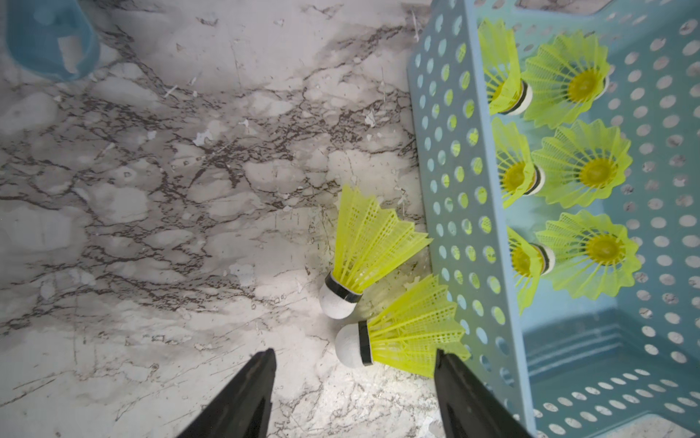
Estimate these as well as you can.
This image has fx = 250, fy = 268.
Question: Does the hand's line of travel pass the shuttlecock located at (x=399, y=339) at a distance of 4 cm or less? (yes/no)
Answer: no

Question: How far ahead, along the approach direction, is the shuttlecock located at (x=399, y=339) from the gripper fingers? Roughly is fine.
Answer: Measured along the approach axis, the fingertips are short of the shuttlecock located at (x=399, y=339) by 4 cm.

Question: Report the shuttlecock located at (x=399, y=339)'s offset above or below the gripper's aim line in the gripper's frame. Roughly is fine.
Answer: The up/down move of the end effector in its own frame that lines it up with the shuttlecock located at (x=399, y=339) is 4 cm down.

